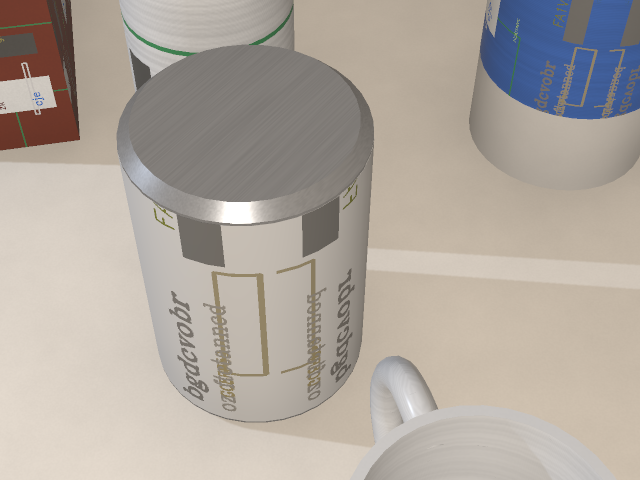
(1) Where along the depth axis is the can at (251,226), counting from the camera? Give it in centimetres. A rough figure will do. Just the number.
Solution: 27
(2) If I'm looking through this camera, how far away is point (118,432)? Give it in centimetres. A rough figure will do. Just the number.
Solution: 35
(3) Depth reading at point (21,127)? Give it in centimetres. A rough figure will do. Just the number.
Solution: 43
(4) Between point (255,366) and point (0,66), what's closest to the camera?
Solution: point (255,366)
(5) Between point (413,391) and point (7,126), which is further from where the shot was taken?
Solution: point (7,126)
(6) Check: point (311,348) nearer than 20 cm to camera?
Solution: nope
